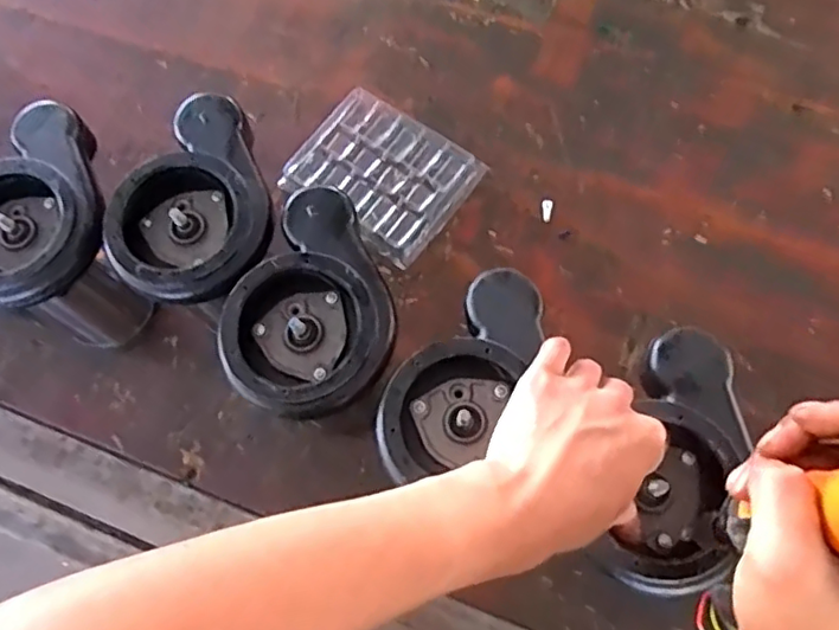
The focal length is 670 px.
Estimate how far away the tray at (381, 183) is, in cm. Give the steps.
Edge pixels: (313, 132), (448, 221)
Physical size ≈ 17.0 cm
Size in pixels = √((448 − 313)² + (221 − 132)²) = 162 px
Distance from the camera = focal length × physical size ÷ size in pixels = 670 × 17.0 ÷ 162 = 70.3 cm
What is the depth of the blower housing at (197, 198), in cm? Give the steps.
Edge pixels: (193, 94), (192, 303)
Physical size ≈ 16.2 cm
Size in pixels = √((193 − 192)² + (303 − 94)²) = 209 px
Distance from the camera = focal length × physical size ÷ size in pixels = 670 × 16.2 ÷ 209 = 51.9 cm
